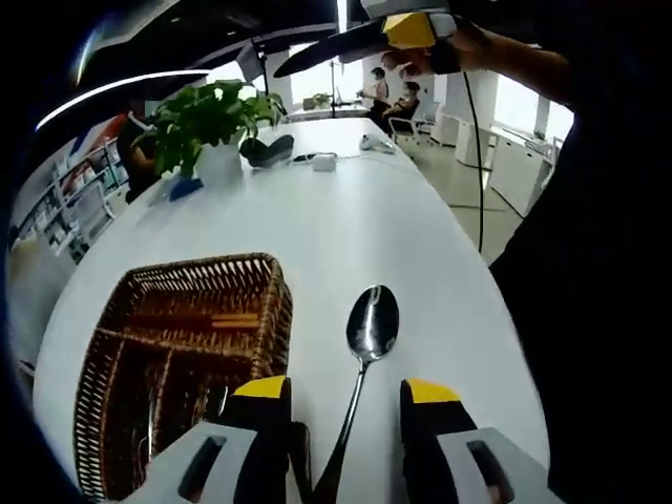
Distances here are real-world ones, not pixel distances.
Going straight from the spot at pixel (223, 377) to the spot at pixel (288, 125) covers 157.5 centimeters.
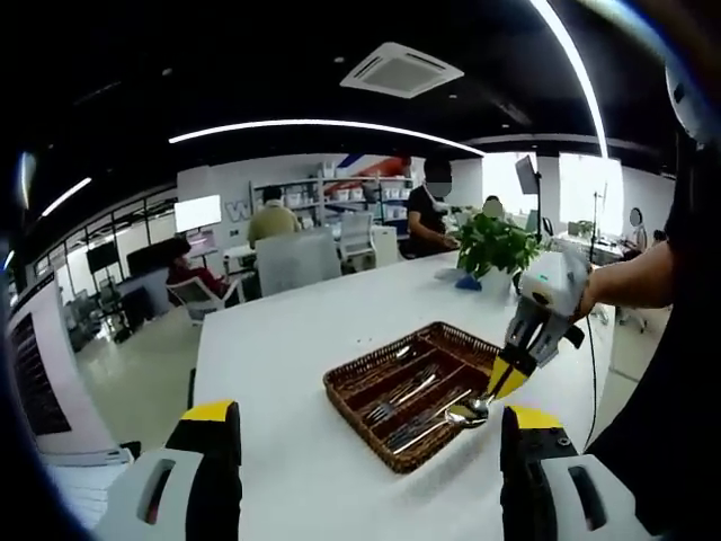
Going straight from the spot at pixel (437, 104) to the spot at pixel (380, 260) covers 264.6 centimeters.
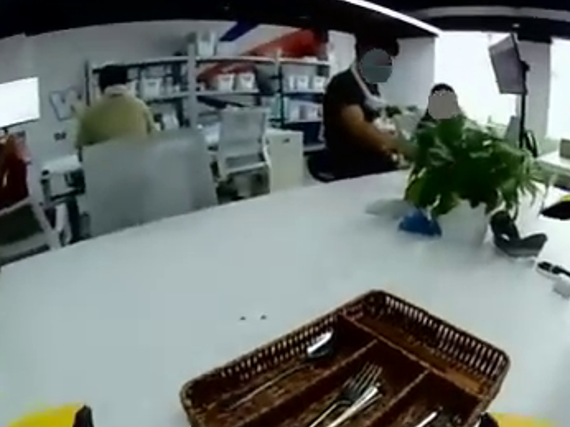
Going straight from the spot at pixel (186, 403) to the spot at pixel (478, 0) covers 518.8 centimeters.
